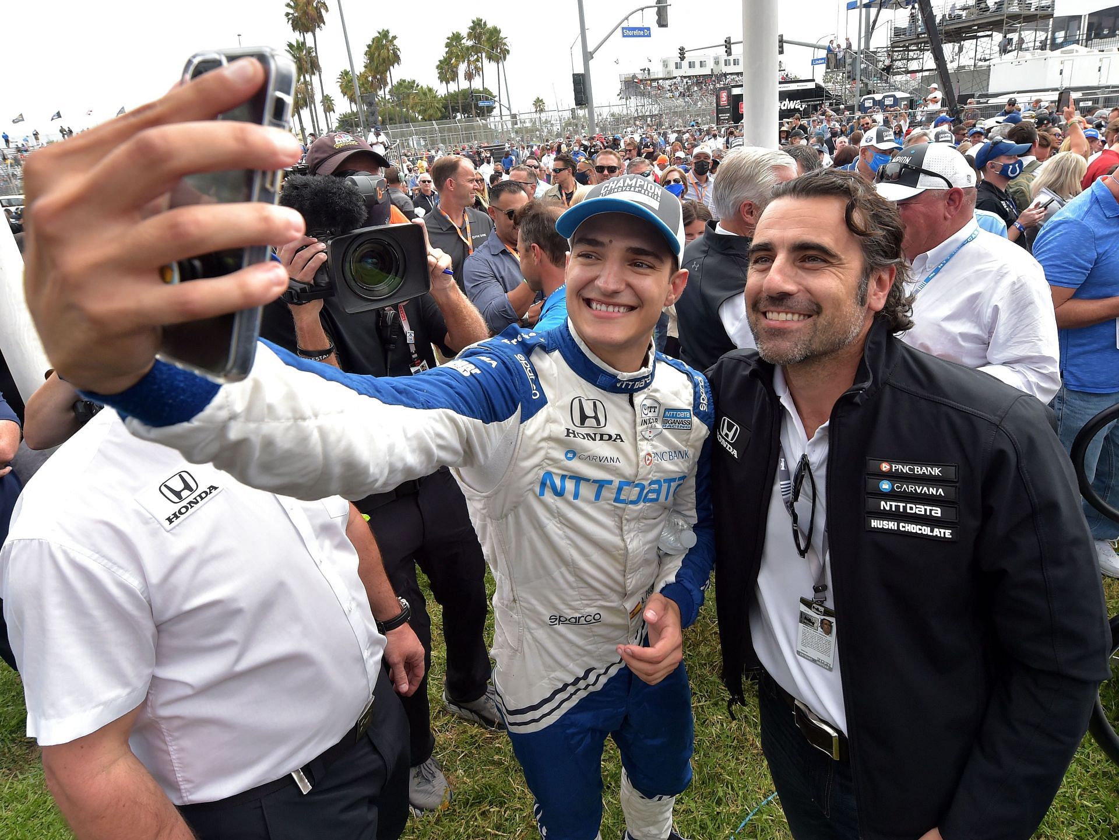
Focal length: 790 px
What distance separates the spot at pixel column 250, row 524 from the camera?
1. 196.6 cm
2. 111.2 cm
2.
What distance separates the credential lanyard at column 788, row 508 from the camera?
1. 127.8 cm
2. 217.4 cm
1.
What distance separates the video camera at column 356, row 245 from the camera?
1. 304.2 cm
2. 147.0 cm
2.
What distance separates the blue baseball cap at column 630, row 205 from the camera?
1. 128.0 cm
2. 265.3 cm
1.
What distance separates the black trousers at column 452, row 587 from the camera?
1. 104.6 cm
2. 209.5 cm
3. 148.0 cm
2.
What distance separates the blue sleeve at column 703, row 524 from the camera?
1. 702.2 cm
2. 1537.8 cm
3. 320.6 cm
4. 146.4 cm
4.
